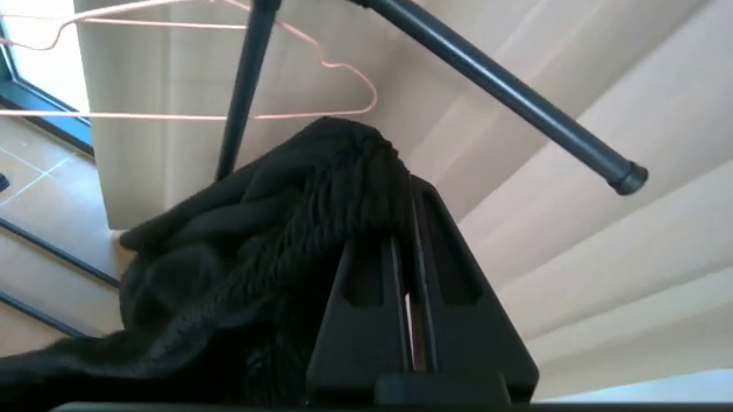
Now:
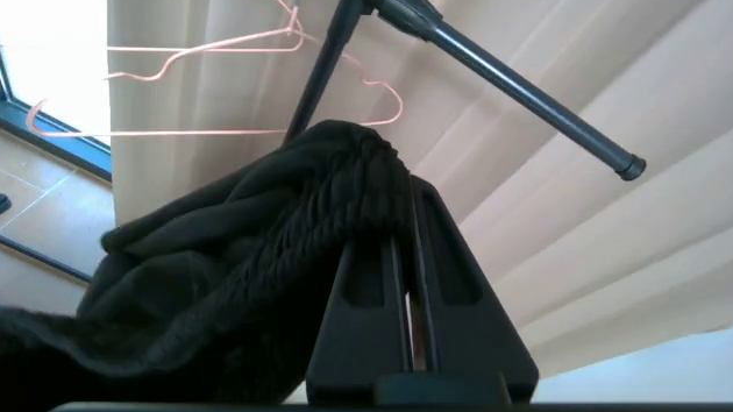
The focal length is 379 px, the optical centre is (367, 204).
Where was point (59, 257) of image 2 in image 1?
[53, 239]
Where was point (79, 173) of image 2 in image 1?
[79, 155]
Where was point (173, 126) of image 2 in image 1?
[153, 109]
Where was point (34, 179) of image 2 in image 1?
[33, 160]
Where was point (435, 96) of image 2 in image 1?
[420, 84]
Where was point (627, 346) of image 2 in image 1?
[637, 370]
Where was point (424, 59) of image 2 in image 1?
[406, 42]
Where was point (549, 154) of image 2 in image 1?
[549, 156]
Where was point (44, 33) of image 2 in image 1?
[41, 10]
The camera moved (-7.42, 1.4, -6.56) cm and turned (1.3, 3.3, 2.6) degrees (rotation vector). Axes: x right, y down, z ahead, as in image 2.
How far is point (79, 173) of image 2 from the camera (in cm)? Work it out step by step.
Match in image 1: (79, 155)
Lens distortion: small
Without the rotation = (79, 155) rotated by (-1.3, -3.3, -2.6) degrees = (42, 176)
Parallax in x = 42 - 79 = -37 px
Pixels from centre = 42 - 367 = -325 px
Depth = (focal length * move right - pixels from centre * move ahead) / parallax = (379 * (-7.42) - (-325) * (-6.56)) / (-37) = (-2812.18 - 2132) / (-37) = -4944.18 / (-37) = 133.6 cm
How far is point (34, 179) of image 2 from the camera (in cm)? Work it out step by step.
Match in image 1: (33, 160)
Lens distortion: small
Without the rotation = (33, 160) rotated by (-1.3, -3.3, -2.6) degrees = (-9, 183)
Parallax in x = -9 - 34 = -43 px
Pixels from centre = -9 - 367 = -376 px
Depth = (focal length * move right - pixels from centre * move ahead) / parallax = (379 * (-7.42) - (-376) * (-6.56)) / (-43) = (-2812.18 - 2466.56) / (-43) = -5278.74 / (-43) = 122.8 cm
